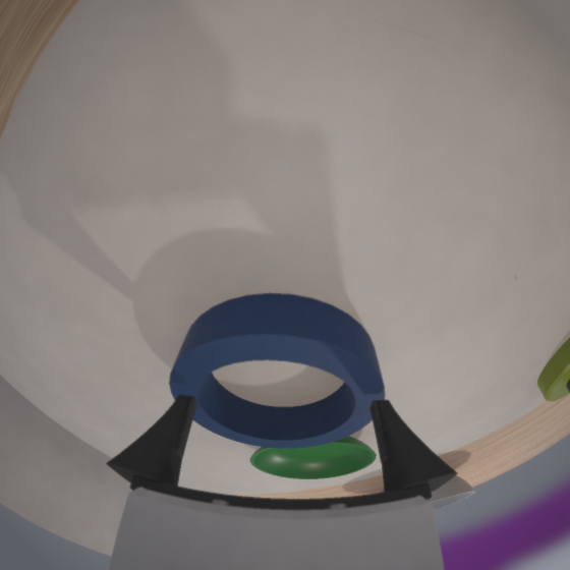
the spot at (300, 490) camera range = 29.9 cm
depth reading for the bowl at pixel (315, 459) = 20.6 cm
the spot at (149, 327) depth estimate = 12.5 cm
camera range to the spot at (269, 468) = 19.5 cm
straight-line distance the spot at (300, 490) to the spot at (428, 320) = 33.0 cm
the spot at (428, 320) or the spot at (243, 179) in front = The spot at (243, 179)
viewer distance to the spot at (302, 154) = 7.9 cm
